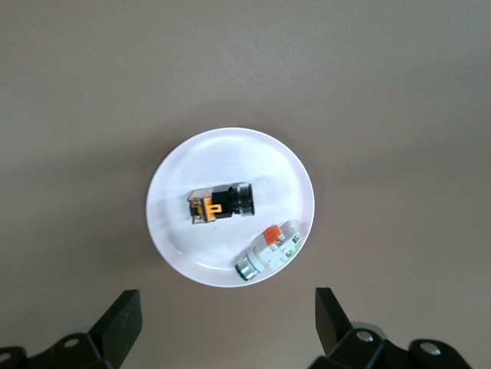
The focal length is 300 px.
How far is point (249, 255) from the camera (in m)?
0.34
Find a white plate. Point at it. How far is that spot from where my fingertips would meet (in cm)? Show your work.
Where the fingertips would meet: at (227, 293), depth ≈ 16.4 cm
White plate: at (224, 155), depth ≈ 32.5 cm
Forward = object depth − fingertip depth = 32.5 − 16.4 = 16.1 cm
Right of the fingertips ≈ -1.4 cm
Down from the fingertips ≈ -9.3 cm
Total distance = √(forward² + right² + down²) = √(16.1² + (-1.4)² + (-9.3)²) = 18.6 cm
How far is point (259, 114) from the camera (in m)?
0.32
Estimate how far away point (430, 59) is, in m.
0.33
